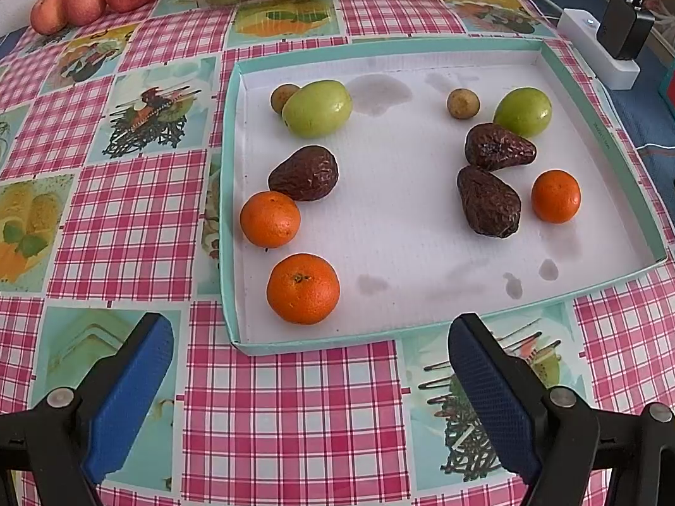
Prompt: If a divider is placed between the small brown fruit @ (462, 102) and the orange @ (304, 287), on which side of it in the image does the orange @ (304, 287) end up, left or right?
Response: left

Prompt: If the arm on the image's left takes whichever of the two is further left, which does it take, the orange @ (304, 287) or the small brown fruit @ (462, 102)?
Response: the orange

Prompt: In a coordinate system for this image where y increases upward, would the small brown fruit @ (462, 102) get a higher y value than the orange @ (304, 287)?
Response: yes

